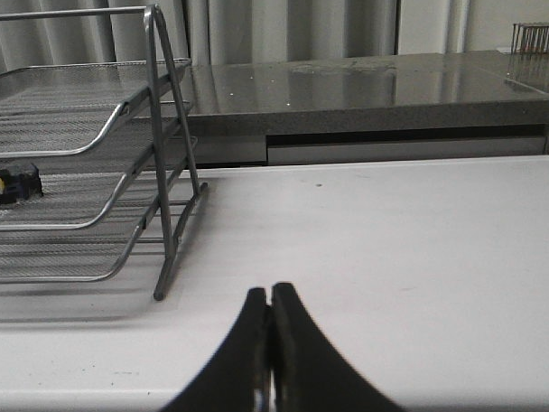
From the look of it, the point at 487,392 is 33 centimeters from the camera.
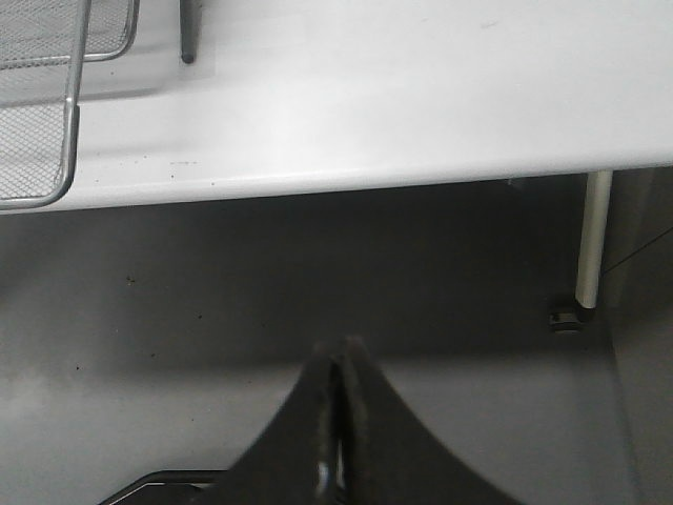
From the look of it, the point at 265,384 is 108 centimeters from the camera.
